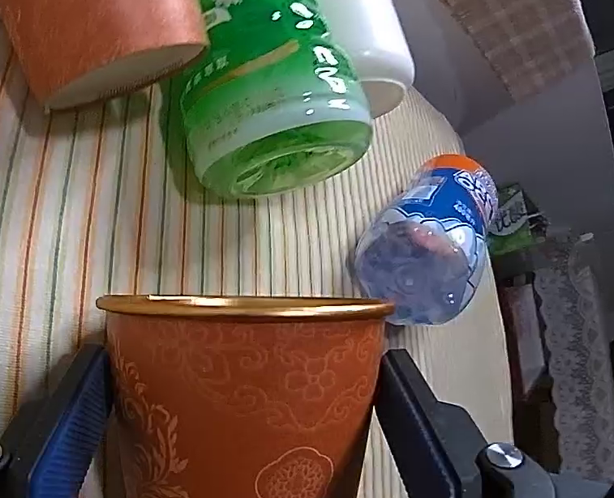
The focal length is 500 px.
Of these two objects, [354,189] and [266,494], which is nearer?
[266,494]

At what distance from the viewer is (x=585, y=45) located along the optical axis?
46.8cm

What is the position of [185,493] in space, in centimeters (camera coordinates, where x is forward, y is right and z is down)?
(9.1, -2.3, 5.0)

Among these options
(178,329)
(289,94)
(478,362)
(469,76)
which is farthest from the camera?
(469,76)

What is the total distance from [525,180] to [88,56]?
85.2 cm

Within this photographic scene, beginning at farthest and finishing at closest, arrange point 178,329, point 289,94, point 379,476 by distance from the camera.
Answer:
point 379,476, point 289,94, point 178,329

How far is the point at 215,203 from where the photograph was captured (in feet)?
0.612

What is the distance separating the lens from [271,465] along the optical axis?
9.0 centimetres

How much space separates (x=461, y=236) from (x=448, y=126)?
321mm

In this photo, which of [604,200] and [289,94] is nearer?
[289,94]

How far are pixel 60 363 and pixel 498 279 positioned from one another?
0.901 meters

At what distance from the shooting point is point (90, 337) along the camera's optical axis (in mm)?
130

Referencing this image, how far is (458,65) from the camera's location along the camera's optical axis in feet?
1.657

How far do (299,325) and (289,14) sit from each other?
11.4 centimetres

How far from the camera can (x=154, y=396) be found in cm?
9.1

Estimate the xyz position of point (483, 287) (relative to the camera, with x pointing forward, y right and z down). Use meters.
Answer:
(0.455, 0.169, 0.037)

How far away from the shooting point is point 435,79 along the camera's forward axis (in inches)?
20.69

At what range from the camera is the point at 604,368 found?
3.410 feet

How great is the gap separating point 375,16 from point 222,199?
109 millimetres

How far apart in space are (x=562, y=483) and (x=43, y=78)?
0.148 m

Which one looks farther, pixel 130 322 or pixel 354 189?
pixel 354 189

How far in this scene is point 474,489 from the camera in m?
0.074

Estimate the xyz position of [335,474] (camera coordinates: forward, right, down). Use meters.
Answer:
(0.099, 0.007, 0.048)
